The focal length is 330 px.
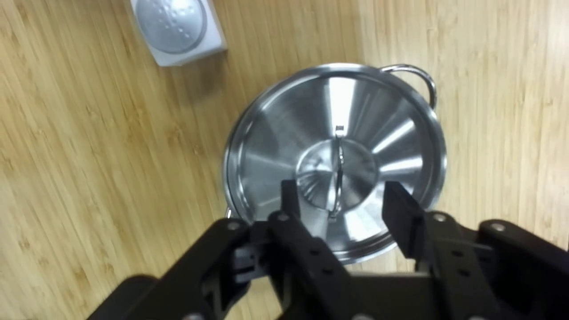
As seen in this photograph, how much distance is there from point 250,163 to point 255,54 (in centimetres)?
7.8

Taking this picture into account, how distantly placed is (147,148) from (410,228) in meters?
0.184

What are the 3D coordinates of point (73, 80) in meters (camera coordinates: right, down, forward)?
(-0.141, -0.054, 0.218)

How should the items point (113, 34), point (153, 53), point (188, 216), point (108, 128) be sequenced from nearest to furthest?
point (153, 53) < point (113, 34) < point (108, 128) < point (188, 216)

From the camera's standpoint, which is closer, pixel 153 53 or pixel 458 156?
pixel 153 53

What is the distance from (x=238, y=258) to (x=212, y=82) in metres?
0.143

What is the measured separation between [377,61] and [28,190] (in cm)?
26.9

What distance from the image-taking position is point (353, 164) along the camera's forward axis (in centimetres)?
18.3

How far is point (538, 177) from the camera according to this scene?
9.91 inches

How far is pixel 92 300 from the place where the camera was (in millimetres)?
277

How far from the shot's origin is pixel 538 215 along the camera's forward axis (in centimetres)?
26.3

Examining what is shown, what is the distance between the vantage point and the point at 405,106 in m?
0.177

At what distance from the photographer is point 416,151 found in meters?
0.184

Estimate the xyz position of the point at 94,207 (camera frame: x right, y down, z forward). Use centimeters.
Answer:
(-14.5, 3.5, 24.9)

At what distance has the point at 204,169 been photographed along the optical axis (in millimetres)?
241

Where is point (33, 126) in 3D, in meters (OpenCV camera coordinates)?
(-0.175, -0.025, 0.227)

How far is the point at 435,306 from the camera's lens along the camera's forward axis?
84 mm

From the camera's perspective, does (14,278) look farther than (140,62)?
Yes

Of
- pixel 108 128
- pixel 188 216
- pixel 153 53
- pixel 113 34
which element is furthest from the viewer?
pixel 188 216

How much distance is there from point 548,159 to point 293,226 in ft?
0.773

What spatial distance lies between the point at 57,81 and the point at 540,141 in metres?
0.344

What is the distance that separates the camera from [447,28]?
214 mm

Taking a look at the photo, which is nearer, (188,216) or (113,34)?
(113,34)
